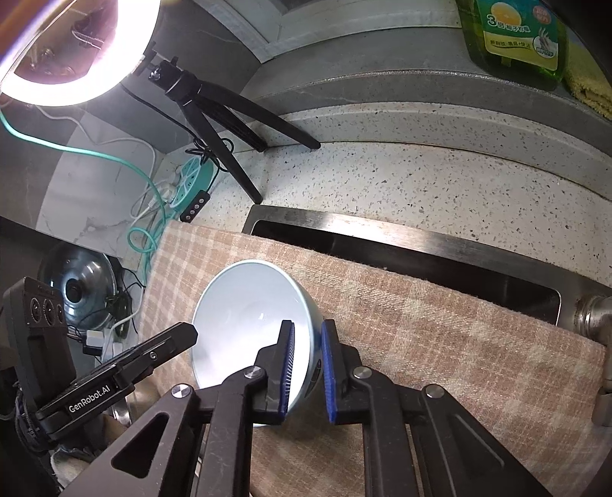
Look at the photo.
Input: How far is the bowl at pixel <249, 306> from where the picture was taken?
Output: Its depth is about 0.163m.
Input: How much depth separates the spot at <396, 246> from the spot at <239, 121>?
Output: 0.050m behind.
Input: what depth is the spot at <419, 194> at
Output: Somewhere near 0.193m.
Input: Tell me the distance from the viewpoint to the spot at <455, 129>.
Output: The camera is 0.155m from the spot at <455, 129>.
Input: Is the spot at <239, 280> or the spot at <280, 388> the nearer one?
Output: The spot at <280, 388>, I think.
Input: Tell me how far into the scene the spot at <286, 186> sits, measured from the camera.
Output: Close to 0.280m.
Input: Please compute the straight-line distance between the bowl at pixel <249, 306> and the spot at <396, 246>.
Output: The distance is about 0.129m.
